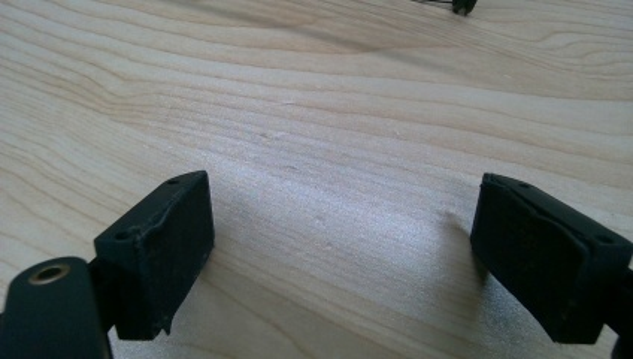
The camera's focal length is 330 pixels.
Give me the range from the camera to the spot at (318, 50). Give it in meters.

0.14 m.

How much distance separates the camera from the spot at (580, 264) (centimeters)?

6 cm.

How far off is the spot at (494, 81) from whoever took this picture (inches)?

5 in.

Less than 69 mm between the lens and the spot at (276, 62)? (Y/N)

N.

